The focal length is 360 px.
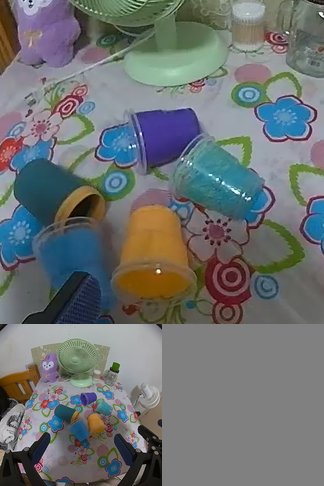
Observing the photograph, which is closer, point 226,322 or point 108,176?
point 226,322

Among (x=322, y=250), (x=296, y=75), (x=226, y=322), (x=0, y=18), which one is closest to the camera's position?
(x=226, y=322)

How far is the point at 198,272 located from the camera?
1.138 feet

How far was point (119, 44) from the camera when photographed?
0.647m

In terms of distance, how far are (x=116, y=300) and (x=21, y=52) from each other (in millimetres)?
516

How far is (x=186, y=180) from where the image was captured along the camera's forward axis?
1.168 feet

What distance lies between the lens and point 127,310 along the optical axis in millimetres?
335

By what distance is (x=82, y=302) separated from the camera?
0.105 meters

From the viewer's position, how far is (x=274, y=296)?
314mm

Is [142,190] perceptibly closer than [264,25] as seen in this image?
Yes

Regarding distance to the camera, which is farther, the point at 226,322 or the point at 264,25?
the point at 264,25

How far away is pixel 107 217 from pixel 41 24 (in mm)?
380

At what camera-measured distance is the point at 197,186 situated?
35.4 cm

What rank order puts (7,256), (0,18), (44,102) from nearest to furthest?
(7,256), (44,102), (0,18)

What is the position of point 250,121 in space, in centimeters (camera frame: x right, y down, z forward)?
(11.7, -5.5, 46.6)

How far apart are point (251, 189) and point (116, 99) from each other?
27.8 centimetres

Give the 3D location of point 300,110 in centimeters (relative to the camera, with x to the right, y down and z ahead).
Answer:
(19.0, -7.3, 46.2)

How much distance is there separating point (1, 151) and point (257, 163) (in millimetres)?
381

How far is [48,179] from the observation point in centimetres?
39.1

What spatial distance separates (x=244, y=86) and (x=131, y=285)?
0.336 metres

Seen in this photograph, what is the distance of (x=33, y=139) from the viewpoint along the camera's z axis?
0.519m

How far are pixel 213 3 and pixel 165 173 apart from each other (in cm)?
35.1

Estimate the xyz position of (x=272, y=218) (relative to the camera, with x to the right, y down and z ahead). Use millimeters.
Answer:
(119, 61, 368)
